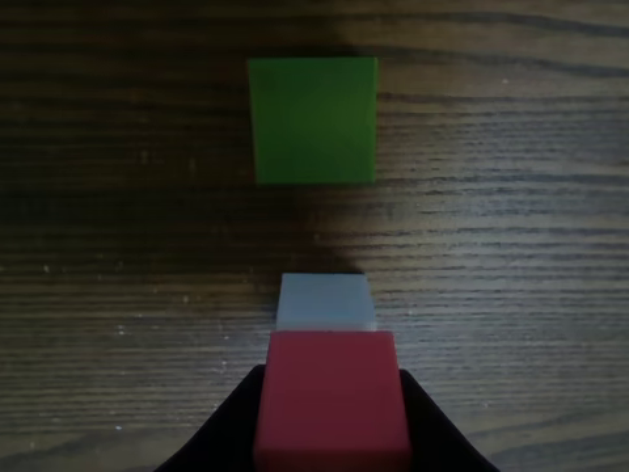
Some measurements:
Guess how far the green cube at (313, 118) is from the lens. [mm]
88 mm.

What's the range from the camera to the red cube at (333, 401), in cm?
7.8 cm.

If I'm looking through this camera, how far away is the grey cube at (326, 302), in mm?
115 mm.

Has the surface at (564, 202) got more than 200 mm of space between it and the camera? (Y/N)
N.

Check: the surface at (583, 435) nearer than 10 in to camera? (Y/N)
Y.

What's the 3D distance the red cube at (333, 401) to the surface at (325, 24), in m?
0.088 m.

